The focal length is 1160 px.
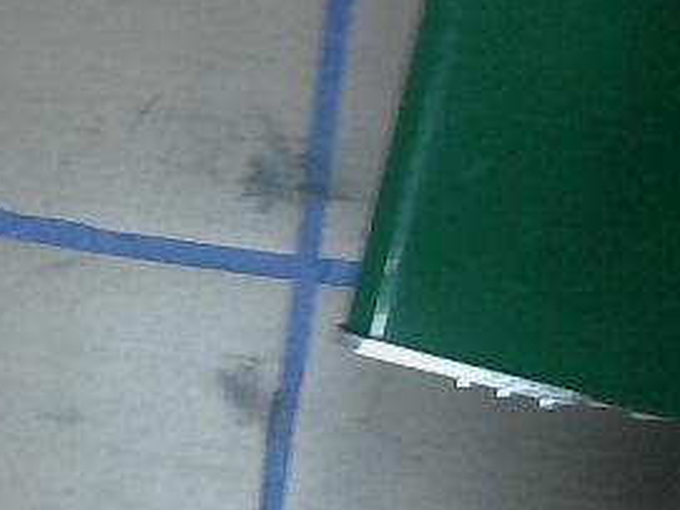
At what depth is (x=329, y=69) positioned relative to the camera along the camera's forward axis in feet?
1.48

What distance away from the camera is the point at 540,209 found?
15.07 inches

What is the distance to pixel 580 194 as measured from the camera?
1.253ft

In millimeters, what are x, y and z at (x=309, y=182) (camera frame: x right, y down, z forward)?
(-12, -28, 456)

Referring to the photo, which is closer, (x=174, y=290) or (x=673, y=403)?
(x=673, y=403)

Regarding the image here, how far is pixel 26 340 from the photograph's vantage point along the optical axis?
0.47 m

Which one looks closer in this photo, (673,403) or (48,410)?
(673,403)

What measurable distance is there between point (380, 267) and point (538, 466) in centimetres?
13.1

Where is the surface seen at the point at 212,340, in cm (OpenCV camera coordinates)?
(-5.2, 3.4, 46.5)

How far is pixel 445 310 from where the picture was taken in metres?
0.39

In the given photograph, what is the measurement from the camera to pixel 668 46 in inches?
14.82

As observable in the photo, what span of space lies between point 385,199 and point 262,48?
99mm

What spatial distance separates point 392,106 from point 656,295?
0.419 feet

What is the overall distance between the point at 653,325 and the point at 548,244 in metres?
0.04

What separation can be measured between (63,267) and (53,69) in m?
0.08

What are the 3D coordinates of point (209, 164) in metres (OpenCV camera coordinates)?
(-0.051, -0.035, 0.457)

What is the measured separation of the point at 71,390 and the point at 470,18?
0.722ft

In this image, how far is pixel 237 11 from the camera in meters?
0.45

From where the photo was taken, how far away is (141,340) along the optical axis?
1.529ft

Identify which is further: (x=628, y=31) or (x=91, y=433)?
(x=91, y=433)

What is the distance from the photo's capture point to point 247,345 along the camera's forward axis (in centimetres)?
46.4
